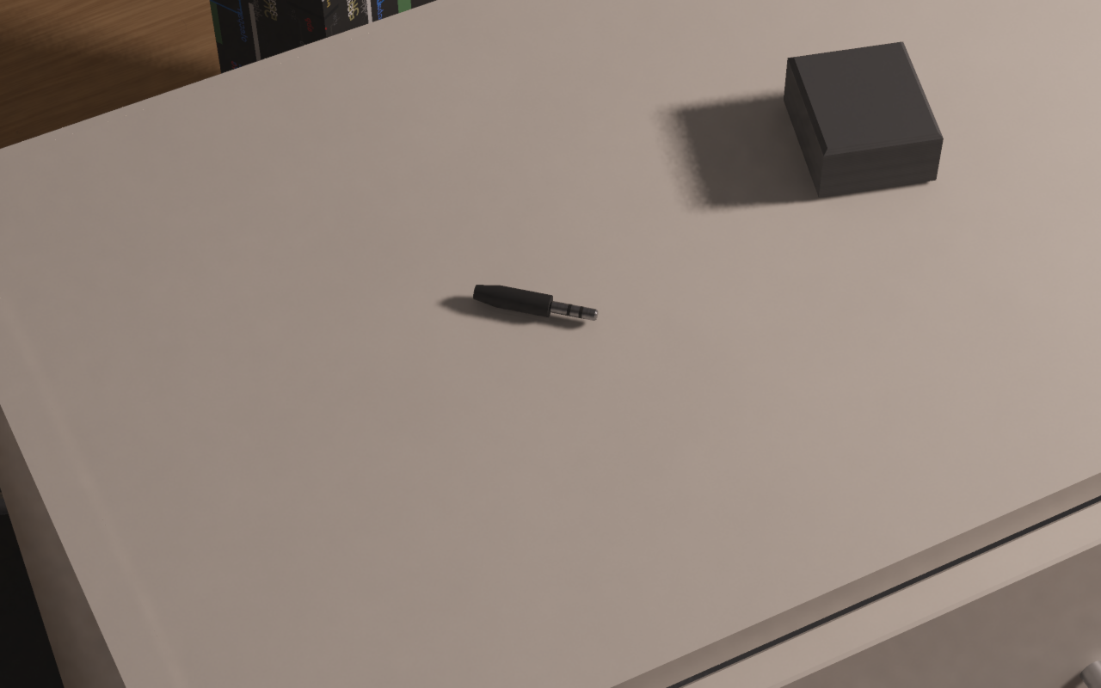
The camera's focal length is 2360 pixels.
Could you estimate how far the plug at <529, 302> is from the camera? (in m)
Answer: 0.680
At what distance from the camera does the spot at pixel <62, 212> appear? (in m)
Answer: 0.712
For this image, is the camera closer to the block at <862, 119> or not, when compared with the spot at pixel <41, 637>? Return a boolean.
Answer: True
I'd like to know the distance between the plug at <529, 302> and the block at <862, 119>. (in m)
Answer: 0.116
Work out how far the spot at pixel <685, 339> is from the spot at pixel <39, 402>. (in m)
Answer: 0.184
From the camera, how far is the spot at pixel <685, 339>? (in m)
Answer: 0.679
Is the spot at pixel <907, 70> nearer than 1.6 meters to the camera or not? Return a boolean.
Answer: True
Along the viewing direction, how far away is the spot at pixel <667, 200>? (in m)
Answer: 0.713
